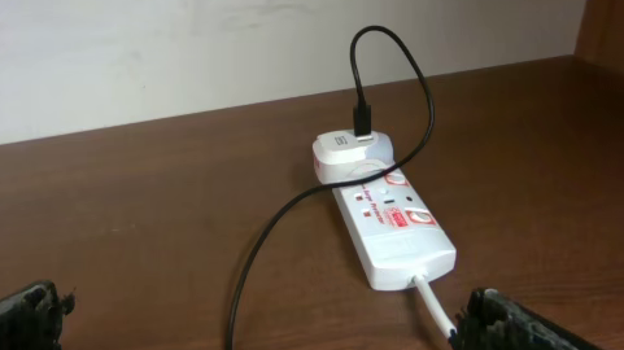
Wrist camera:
(1) Distance between end-effector fingertips and the white adapter at (x=406, y=250)? I need it in cm. No need to be exact.
Solution: 23 centimeters
